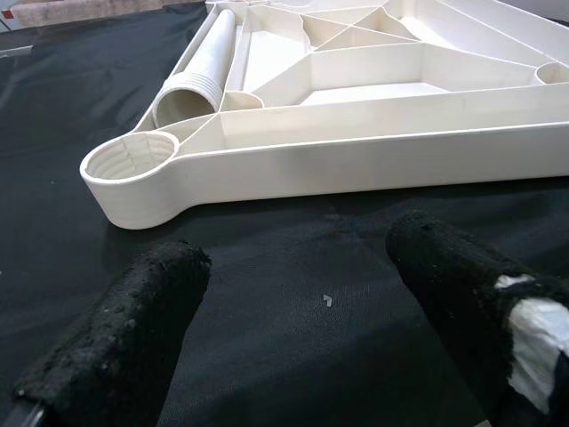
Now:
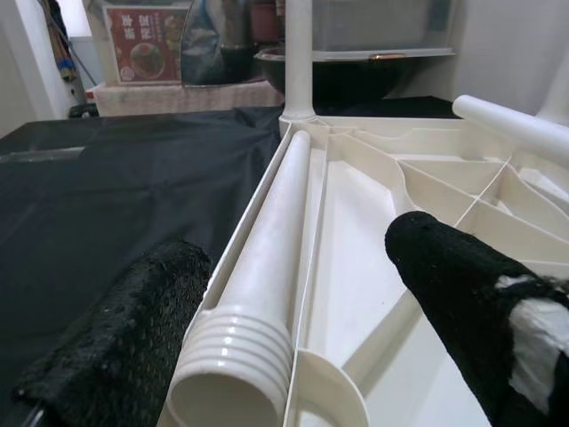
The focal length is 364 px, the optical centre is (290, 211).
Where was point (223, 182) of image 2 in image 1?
[166, 54]
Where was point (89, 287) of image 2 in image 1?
[82, 118]
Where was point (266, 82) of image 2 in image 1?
out of view
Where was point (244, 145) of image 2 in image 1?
[179, 29]
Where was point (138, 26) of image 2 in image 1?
out of view
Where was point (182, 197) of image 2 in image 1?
[134, 67]
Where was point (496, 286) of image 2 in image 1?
on the gripper
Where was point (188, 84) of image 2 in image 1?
out of view
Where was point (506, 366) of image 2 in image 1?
on the gripper
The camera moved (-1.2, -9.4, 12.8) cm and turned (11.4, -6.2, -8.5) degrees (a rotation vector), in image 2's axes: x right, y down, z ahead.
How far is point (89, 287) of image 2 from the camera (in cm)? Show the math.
In image 1: (82, 118)
Lens distortion: small
With the camera's turn undone = (82, 118) rotated by (-11.4, 6.2, 8.5) degrees = (147, 171)
Parallax in y = 171 - 287 = -116 px
Pixels from centre = 171 - 211 = -40 px
Depth = (focal length * move down - pixels from centre * move ahead) / parallax = (364 * (-9.4) - (-40) * 12.8) / (-116) = (-3421.6 - (-512)) / (-116) = -2909.6 / (-116) = 25.1 cm
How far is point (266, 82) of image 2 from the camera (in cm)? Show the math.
In image 1: out of view, so can't triangulate
Estimated depth ~ 96.3 cm
